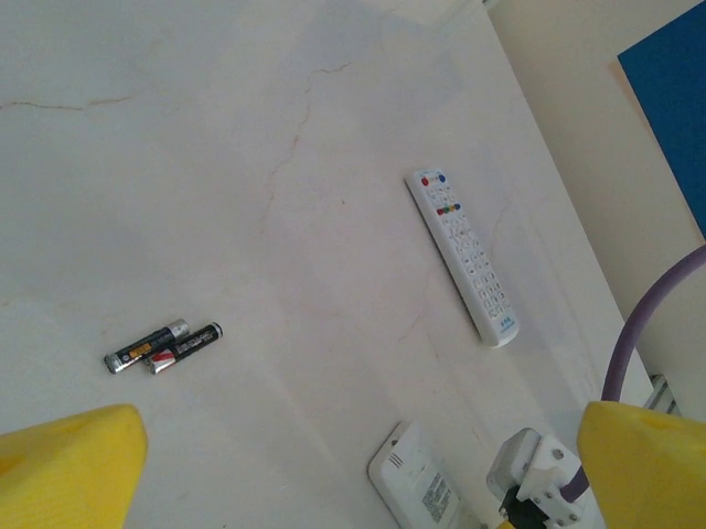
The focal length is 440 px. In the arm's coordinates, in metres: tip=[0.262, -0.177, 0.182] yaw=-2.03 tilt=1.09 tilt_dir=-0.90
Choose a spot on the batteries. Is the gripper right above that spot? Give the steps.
Batteries: pixel (161, 343)
Going straight down, the gripper lands at: (146, 460)
Gap right in the image: about -0.006 m, ignoring height (the point only appears right of the landing spot because of the viewpoint)
Gap up in the image: about 0.056 m
Image right, in the arm's axes = (cos(yaw), sin(yaw)) = (cos(-2.03), sin(-2.03)) = (-0.443, -0.896)
Image up, in the arm's axes = (-sin(yaw), cos(yaw)) = (0.896, -0.443)
Move = gap right * image right + gap up * image up = -0.006 * (-0.443, -0.896) + 0.056 * (0.896, -0.443) = (0.053, -0.019) m
Target = tip + move = (0.262, -0.177) + (0.053, -0.019) = (0.315, -0.196) m
Length of the move = sqrt(0.053^2 + (-0.019)^2) = 0.056 m
Lined up (within 0.02 m)? 0.056 >= 0.02, so no
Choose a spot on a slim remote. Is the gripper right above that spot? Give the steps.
Slim remote: pixel (464, 256)
Going straight down, the gripper lands at: (146, 460)
Gap right in the image: about 0.241 m
Gap up in the image: about 0.181 m
Image right, in the arm's axes = (cos(yaw), sin(yaw)) = (cos(-2.03), sin(-2.03)) = (-0.443, -0.896)
Image up, in the arm's axes = (-sin(yaw), cos(yaw)) = (0.896, -0.443)
Move = gap right * image right + gap up * image up = 0.241 * (-0.443, -0.896) + 0.181 * (0.896, -0.443) = (0.055, -0.296) m
Target = tip + move = (0.262, -0.177) + (0.055, -0.296) = (0.317, -0.473) m
Length of the move = sqrt(0.055^2 + (-0.296)^2) = 0.301 m
Lined up (within 0.02 m)? 0.301 >= 0.02, so no
